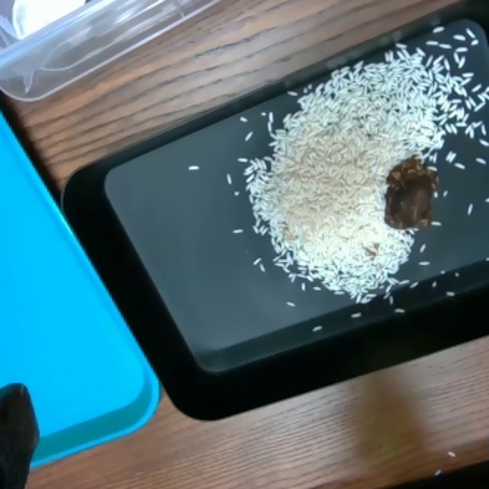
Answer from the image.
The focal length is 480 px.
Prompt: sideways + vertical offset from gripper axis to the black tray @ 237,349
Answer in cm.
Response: left: 1.8cm, down: 14.9cm

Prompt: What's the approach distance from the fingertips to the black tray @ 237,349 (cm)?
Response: 21.2cm

